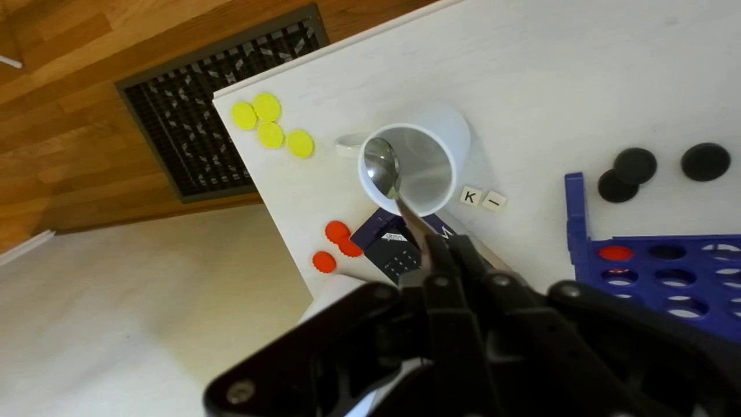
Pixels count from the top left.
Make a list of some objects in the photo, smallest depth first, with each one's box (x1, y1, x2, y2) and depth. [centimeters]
1. black game disc: [681, 142, 731, 182], 34.3 cm
2. red plastic chip: [599, 246, 633, 261], 34.9 cm
3. black game disc: [614, 148, 657, 185], 36.2 cm
4. black game disc: [598, 169, 639, 203], 38.1 cm
5. white mug: [335, 103, 471, 217], 40.0 cm
6. yellow plastic chip: [254, 93, 281, 122], 47.6 cm
7. yellow plastic chip: [287, 130, 314, 158], 48.5 cm
8. yellow plastic chip: [231, 102, 258, 130], 49.1 cm
9. yellow plastic chip: [258, 122, 284, 149], 49.3 cm
10. red plastic chip: [325, 221, 351, 245], 52.8 cm
11. red plastic chip: [338, 239, 363, 258], 52.9 cm
12. red plastic chip: [312, 251, 336, 273], 56.2 cm
13. metal floor vent: [116, 5, 328, 203], 143.8 cm

